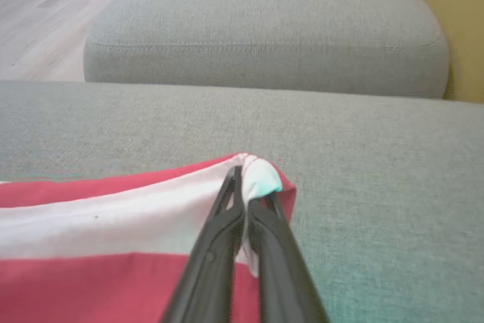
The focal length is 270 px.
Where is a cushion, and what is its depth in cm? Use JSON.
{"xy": [280, 9], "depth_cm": 38.4}
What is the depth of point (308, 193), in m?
0.16
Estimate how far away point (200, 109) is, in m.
0.23
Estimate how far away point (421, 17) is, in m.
0.38
